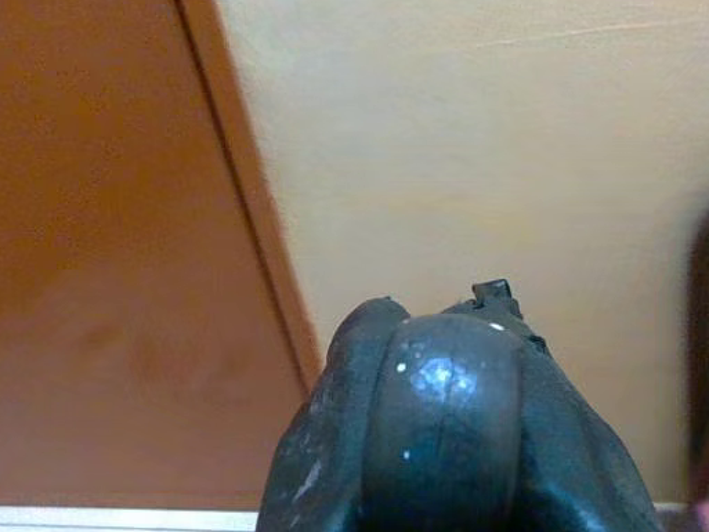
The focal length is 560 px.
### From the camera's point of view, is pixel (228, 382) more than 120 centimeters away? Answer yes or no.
no

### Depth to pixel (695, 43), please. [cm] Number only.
44.8

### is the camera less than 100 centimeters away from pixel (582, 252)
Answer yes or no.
yes

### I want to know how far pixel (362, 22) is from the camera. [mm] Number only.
490

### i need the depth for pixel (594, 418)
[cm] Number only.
6.8

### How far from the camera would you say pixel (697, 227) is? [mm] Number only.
536

